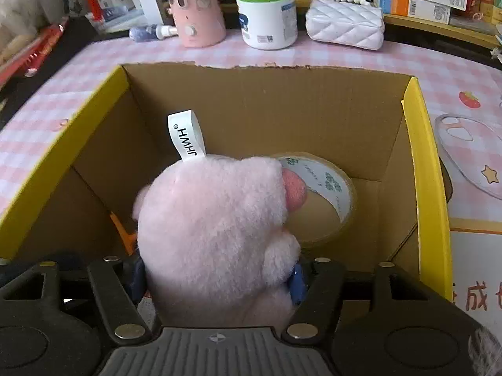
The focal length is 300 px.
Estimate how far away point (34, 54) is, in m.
0.53
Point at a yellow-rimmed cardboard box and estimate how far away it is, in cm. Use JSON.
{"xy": [427, 171], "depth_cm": 12.1}
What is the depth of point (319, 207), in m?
0.24
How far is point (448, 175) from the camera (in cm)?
22.9
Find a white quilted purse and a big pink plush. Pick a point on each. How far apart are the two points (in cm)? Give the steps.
White quilted purse: at (344, 20), depth ≈ 35.9 cm
Big pink plush: at (214, 222), depth ≈ 9.5 cm
Gap across the image ≈ 31.1 cm
Depth gap = 35.9 - 9.5 = 26.4 cm
Total distance = sqrt(gap across the image^2 + depth gap^2) = sqrt(31.1^2 + 26.4^2) = 40.8 cm
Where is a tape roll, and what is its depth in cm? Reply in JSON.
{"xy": [320, 198], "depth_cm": 24.5}
